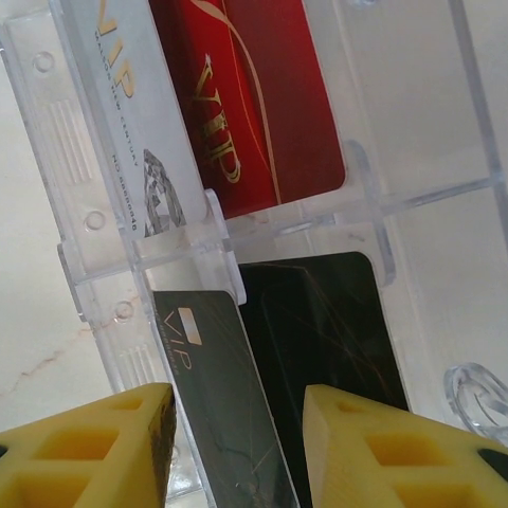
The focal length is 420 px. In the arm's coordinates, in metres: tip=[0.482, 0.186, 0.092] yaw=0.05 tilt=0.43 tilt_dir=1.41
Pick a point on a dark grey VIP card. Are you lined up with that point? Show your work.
Dark grey VIP card: at (220, 392)
Spot straight below the gripper: (239, 402)
Error right in the picture ≈ -0.004 m
Error up in the picture ≈ 0.000 m
Picture right, in the arm's axes = (cos(yaw), sin(yaw)) = (cos(0.05), sin(0.05)) = (0.999, 0.050)
Picture up, in the arm's axes = (-sin(yaw), cos(yaw)) = (-0.050, 0.999)
Move = error right × picture right + error up × picture up = -0.004 × (0.999, 0.050) + 0.000 × (-0.050, 0.999) = (-0.004, 0.000) m
Goal = tip + move = (0.482, 0.186) + (-0.004, 0.000) = (0.478, 0.186) m
Distance to move = √((-0.004)² + 0.000²) = 0.004 m
Lined up (within 0.02 m)? 0.004 < 0.02, so yes
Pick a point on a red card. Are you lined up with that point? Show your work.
Red card: at (252, 106)
Spot straight below the gripper: (239, 402)
Error right in the picture ≈ 0.001 m
Error up in the picture ≈ 0.065 m
Picture right, in the arm's axes = (cos(yaw), sin(yaw)) = (cos(0.05), sin(0.05)) = (0.999, 0.050)
Picture up, in the arm's axes = (-sin(yaw), cos(yaw)) = (-0.050, 0.999)
Move = error right × picture right + error up × picture up = 0.001 × (0.999, 0.050) + 0.065 × (-0.050, 0.999) = (-0.002, 0.065) m
Goal = tip + move = (0.482, 0.186) + (-0.002, 0.065) = (0.480, 0.251) m
Distance to move = √((-0.002)² + 0.065²) = 0.065 m
Lined up (within 0.02 m)? 0.065 ≥ 0.02, so no
